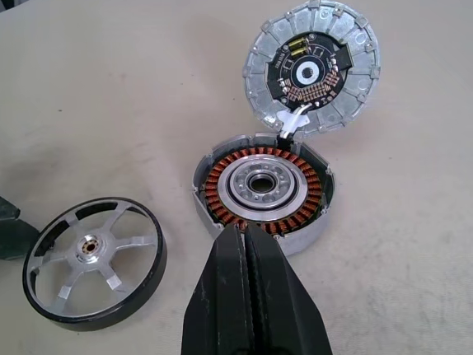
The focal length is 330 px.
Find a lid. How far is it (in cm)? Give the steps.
Pixel: (311, 72)
Edge pixels: (284, 14), (340, 126)
Apparent size = √((340 - 284)² + (126 - 14)²) = 125 px
Actual size ≈ 8.8 cm
Depth = focal length · actual size / apparent size = 330 · 8.8 / 125 = 23.2 cm
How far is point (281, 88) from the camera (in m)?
0.238
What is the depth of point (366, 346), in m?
0.164
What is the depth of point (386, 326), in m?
0.169
